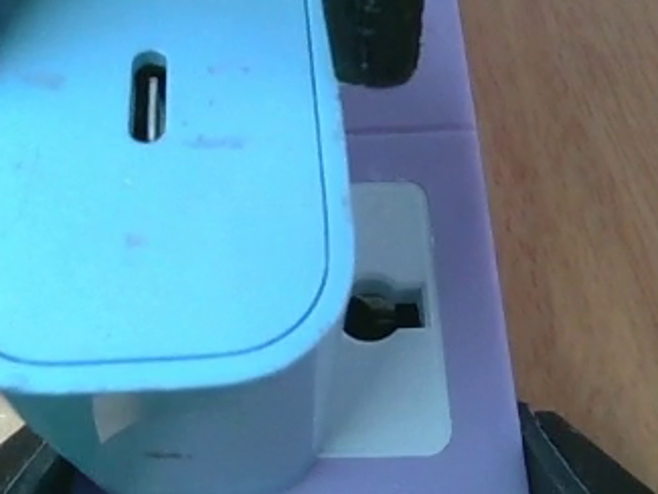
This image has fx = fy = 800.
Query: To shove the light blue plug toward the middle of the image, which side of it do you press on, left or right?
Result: left
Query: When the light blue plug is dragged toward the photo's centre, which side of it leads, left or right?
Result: right
